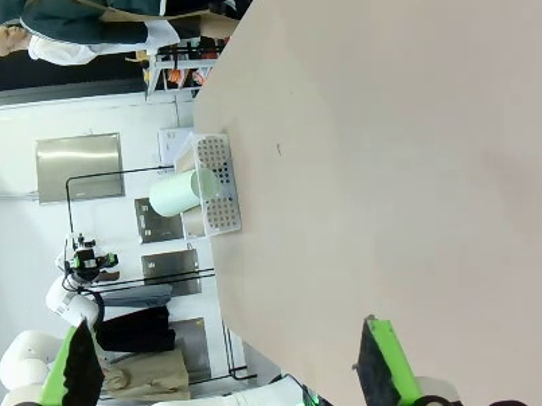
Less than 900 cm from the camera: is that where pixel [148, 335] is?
yes
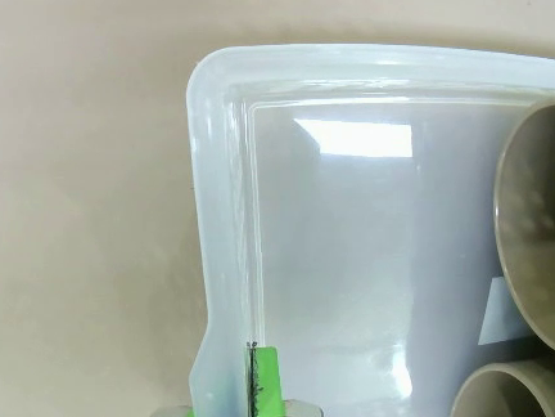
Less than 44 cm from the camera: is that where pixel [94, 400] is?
yes
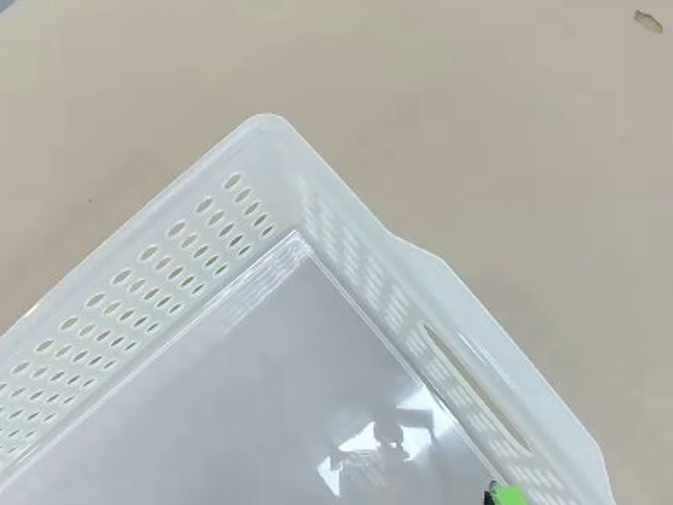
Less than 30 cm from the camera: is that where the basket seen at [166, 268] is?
yes
